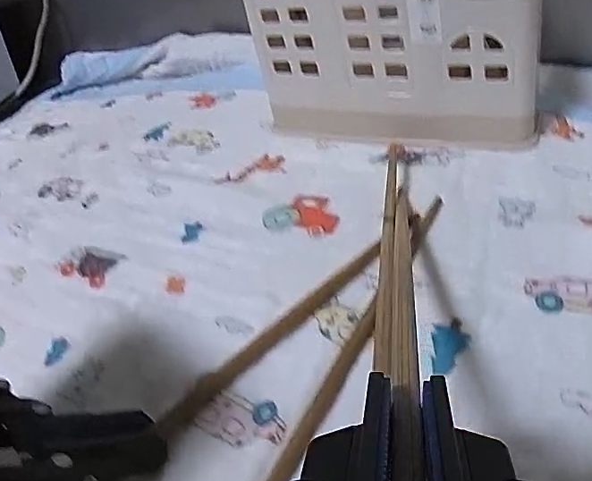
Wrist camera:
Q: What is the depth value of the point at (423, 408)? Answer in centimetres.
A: The camera is 11.0cm from the point at (423, 408).
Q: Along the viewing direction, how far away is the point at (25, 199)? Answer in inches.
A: The point at (25, 199) sits about 16.3in away.
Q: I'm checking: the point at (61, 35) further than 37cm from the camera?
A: Yep.
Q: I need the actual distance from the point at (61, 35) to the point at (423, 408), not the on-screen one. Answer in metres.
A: My estimate is 0.671m.
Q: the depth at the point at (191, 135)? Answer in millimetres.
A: Depth: 426mm.
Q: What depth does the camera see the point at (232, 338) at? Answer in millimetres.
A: I'd say 258mm.
